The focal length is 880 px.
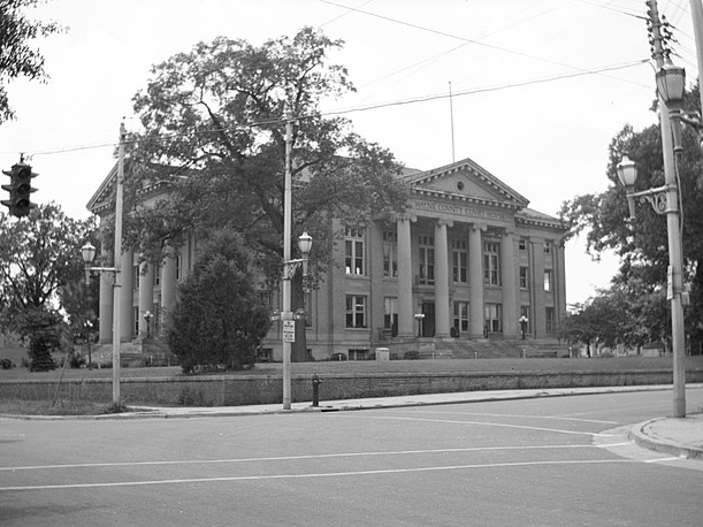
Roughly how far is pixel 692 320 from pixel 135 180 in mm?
34267

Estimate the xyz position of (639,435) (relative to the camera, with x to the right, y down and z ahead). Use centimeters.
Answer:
(525, 314, 1602)

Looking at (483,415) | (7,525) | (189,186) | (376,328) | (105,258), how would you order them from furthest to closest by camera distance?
(376,328)
(105,258)
(189,186)
(483,415)
(7,525)

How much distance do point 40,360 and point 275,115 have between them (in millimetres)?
25557

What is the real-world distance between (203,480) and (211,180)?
1382 inches

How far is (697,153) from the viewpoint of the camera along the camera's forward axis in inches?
1838

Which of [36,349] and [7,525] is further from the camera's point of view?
[36,349]

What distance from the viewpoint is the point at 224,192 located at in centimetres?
4453

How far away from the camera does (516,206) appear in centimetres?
7369

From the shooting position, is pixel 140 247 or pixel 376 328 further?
pixel 376 328

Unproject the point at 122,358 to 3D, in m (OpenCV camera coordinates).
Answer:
(-15.35, 6.36, 58.62)

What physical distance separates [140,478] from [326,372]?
84.2 feet

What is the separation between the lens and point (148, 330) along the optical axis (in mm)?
66055

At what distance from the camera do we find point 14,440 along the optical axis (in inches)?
682

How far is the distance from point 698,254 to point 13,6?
4241 centimetres

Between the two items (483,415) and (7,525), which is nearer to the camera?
(7,525)

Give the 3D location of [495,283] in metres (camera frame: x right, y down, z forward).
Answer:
(12.50, 1.75, 76.18)

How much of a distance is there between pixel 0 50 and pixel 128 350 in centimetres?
5236

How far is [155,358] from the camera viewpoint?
5650 cm

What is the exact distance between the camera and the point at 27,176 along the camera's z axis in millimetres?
16674

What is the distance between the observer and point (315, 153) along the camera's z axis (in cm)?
4509

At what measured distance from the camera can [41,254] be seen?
7650 centimetres

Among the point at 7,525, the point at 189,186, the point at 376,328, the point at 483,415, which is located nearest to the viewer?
the point at 7,525
